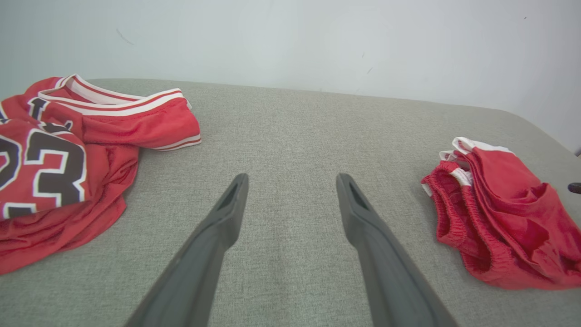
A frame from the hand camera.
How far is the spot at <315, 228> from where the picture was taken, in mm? 195
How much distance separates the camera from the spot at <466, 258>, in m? 0.194
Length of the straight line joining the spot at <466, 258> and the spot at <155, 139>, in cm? 31.1
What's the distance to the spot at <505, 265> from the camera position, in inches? 6.5
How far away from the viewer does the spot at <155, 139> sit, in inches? 8.2
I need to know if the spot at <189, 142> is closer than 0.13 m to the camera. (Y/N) N.
